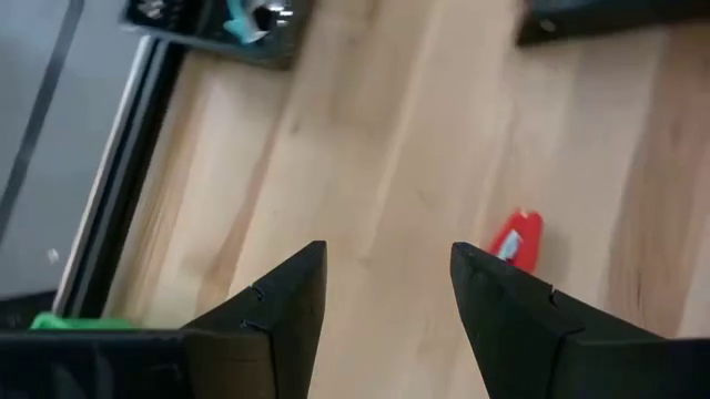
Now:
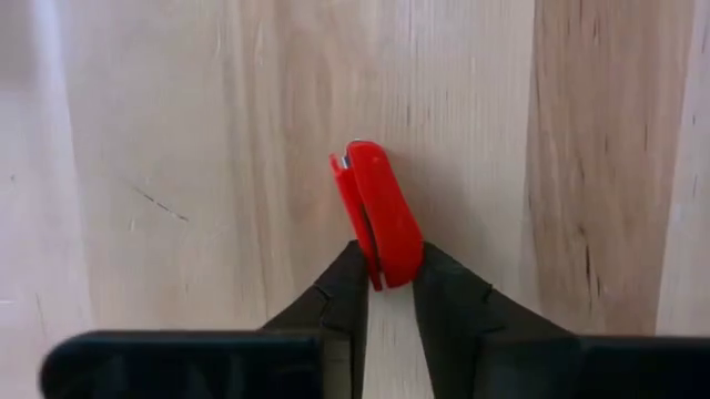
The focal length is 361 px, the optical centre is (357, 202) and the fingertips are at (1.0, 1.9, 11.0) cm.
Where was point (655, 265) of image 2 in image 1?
[678, 304]
